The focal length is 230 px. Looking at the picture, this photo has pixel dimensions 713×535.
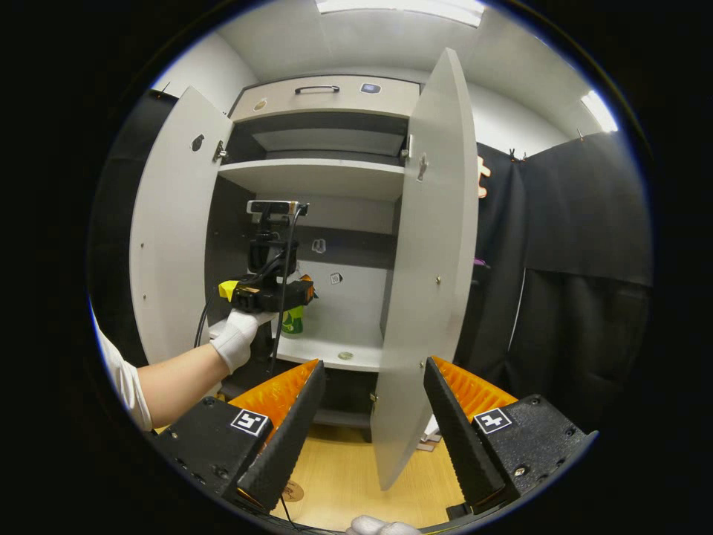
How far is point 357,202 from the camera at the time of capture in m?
0.645

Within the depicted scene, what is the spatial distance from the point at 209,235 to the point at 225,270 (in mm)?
133

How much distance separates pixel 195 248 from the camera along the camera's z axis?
402mm

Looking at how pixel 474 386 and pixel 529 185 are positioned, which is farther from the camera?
pixel 529 185

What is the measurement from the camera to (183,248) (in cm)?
35.8

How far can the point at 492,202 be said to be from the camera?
0.897m

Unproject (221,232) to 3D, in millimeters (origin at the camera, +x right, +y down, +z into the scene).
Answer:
(-352, -110, 498)

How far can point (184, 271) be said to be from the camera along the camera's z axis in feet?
1.213

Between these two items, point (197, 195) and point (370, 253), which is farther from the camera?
point (370, 253)

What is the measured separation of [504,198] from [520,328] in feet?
2.518

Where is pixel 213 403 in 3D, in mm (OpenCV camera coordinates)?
(-68, 67, 65)

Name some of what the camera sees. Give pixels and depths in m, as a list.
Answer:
- cabinet (316,178): 0.489 m

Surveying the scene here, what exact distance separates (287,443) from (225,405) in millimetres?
34

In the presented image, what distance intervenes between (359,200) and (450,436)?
65.9 cm

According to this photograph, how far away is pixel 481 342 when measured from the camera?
0.953 metres

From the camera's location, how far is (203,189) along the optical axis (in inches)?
14.91

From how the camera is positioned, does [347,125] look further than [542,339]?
No

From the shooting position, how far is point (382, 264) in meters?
0.662
